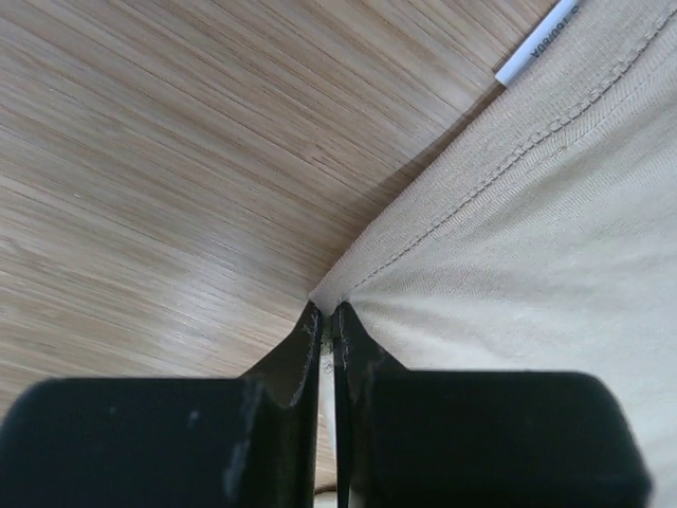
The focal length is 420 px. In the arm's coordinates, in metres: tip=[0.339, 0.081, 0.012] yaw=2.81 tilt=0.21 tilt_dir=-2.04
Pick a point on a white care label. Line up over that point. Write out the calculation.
White care label: pixel (557, 18)
Spot straight below the gripper: (330, 301)
Offset right in the picture ≈ 0.053 m
Offset up in the picture ≈ 0.091 m
Picture right, in the arm's axes = (cos(yaw), sin(yaw)) = (cos(2.81), sin(2.81)) = (-0.946, 0.326)
Picture up, in the arm's axes = (-sin(yaw), cos(yaw)) = (-0.326, -0.946)
Move = offset right · picture right + offset up · picture up = 0.053 · (-0.946, 0.326) + 0.091 · (-0.326, -0.946) = (-0.080, -0.069) m
Goal = tip + move = (0.339, 0.081) + (-0.080, -0.069) = (0.259, 0.012) m
Distance to move = √((-0.080)² + (-0.069)²) = 0.106 m
Lined up before the move (within 0.02 m)? 0.106 ≥ 0.02, so no
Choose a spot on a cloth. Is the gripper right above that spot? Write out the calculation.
Cloth: pixel (525, 254)
Spot straight below the gripper: (330, 301)
Offset right in the picture ≈ 0.067 m
Offset up in the picture ≈ 0.021 m
Picture right, in the arm's axes = (cos(yaw), sin(yaw)) = (cos(2.81), sin(2.81)) = (-0.946, 0.326)
Picture up, in the arm's axes = (-sin(yaw), cos(yaw)) = (-0.326, -0.946)
Move = offset right · picture right + offset up · picture up = 0.067 · (-0.946, 0.326) + 0.021 · (-0.326, -0.946) = (-0.070, 0.002) m
Goal = tip + move = (0.339, 0.081) + (-0.070, 0.002) = (0.269, 0.083) m
Distance to move = √((-0.070)² + 0.002²) = 0.070 m
Lined up (within 0.02 m)? 0.070 ≥ 0.02, so no
